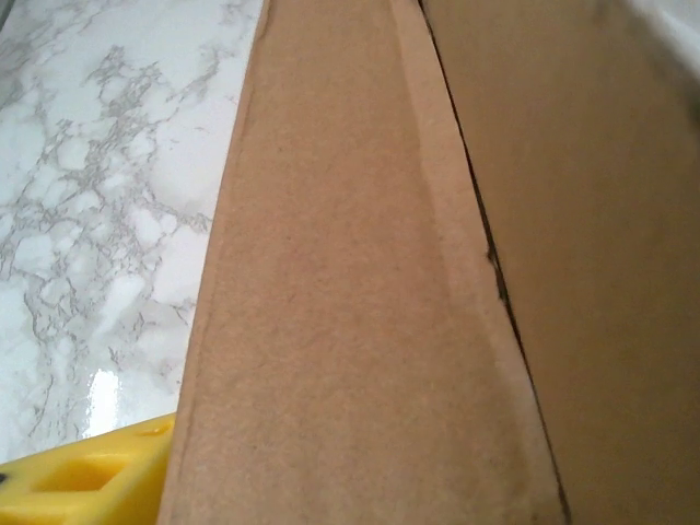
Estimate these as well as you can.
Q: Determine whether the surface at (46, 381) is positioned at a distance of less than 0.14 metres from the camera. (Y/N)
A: N
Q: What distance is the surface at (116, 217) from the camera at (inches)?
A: around 11.3 inches
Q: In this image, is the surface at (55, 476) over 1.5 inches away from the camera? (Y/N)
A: Y
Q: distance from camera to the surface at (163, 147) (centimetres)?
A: around 32.9 centimetres
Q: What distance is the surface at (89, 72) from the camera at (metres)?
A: around 0.386 metres
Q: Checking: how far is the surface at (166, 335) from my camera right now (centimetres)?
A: around 23.8 centimetres
